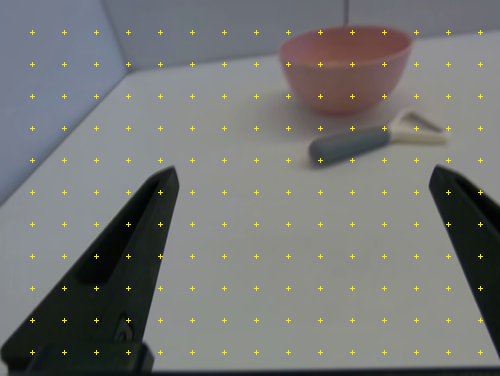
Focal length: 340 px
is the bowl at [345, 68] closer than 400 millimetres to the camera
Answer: Yep
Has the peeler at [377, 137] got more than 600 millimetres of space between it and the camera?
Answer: Nope
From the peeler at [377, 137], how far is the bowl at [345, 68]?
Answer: Approx. 70 millimetres
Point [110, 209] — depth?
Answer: Approx. 318 millimetres
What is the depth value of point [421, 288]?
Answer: Approx. 198 millimetres
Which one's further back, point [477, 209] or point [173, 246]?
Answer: Point [173, 246]
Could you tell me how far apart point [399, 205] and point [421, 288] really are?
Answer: Approx. 77 millimetres
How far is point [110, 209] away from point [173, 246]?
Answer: Approx. 89 millimetres
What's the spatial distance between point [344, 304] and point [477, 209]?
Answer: Approx. 131 millimetres
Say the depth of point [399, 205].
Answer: Approx. 256 millimetres
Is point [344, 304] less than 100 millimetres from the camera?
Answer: Nope
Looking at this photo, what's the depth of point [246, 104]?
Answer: Approx. 446 millimetres
